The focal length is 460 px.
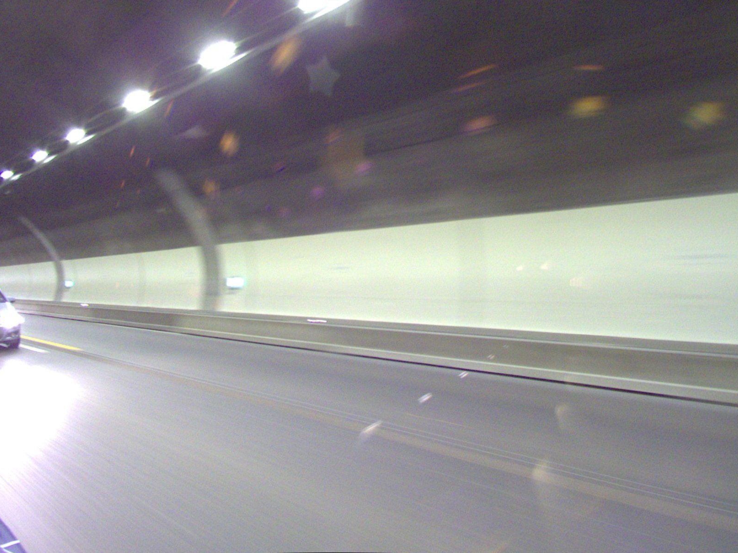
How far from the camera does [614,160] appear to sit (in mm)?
10528

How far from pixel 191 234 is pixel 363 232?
10.1 meters

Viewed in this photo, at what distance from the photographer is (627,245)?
10923 mm

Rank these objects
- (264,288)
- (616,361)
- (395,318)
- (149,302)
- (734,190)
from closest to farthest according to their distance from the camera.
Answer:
(616,361) → (734,190) → (395,318) → (264,288) → (149,302)

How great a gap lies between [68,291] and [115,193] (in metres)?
14.4

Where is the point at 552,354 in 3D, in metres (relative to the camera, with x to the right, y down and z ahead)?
(2.53, 1.05, 6.59)

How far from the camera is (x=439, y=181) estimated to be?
42.7 ft

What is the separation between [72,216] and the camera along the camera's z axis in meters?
26.7

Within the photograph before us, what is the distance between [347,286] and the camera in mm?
16009

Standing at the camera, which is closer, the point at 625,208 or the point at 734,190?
the point at 734,190

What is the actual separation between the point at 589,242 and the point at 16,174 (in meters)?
28.5

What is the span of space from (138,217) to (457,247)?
1729 cm

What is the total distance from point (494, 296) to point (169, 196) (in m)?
14.9

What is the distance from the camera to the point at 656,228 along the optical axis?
10.6m

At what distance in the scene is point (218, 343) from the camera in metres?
10.5

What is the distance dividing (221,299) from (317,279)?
19.9ft

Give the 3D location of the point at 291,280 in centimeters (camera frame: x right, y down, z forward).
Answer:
(-306, 17, 1779)

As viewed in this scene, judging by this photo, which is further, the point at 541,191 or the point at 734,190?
the point at 541,191

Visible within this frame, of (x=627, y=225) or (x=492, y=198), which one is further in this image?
(x=492, y=198)

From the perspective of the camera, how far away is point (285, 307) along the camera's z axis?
1772cm

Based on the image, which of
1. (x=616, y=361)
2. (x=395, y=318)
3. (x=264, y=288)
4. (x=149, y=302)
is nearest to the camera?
(x=616, y=361)

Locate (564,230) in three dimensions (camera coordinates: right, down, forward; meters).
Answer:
(4.77, -1.09, 11.66)

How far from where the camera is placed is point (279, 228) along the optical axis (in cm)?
1756
